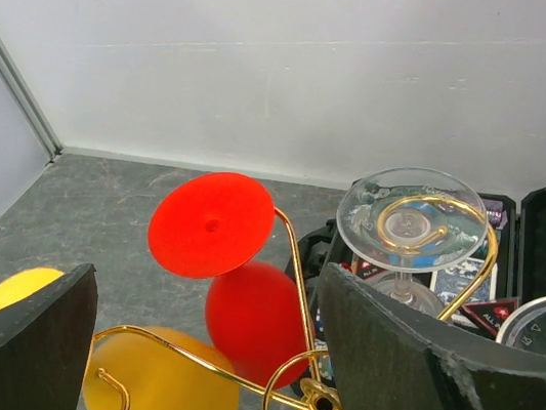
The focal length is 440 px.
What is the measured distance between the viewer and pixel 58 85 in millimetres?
857

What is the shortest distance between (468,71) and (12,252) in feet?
2.544

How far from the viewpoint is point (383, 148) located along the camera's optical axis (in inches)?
27.99

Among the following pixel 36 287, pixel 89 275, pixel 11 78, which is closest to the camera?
pixel 89 275

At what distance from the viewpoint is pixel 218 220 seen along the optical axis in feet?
0.822

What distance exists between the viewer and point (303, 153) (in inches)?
30.40

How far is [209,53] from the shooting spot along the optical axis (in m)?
0.694

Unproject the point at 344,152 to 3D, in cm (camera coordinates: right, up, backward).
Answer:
(11.2, 8.4, -74.2)

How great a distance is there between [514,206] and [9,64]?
92.8cm

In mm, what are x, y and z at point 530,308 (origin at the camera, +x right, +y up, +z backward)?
(102, -42, -192)

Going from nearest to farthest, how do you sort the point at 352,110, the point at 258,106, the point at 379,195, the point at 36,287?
the point at 36,287 → the point at 379,195 → the point at 352,110 → the point at 258,106

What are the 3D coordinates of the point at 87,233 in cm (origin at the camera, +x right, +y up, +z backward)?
(-33.5, -5.1, -76.0)

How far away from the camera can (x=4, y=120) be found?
0.885 meters

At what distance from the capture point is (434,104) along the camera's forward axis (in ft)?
2.081

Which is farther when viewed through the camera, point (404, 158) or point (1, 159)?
point (1, 159)

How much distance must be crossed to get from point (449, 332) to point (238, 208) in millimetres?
172

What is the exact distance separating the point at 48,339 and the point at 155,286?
582 mm

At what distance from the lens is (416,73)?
0.613m

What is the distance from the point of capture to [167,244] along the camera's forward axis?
0.244m

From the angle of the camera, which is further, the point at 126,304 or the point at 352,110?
the point at 352,110

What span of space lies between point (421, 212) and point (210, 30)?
0.532m

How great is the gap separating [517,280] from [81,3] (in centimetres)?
74.1

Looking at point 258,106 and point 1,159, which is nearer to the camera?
point 258,106
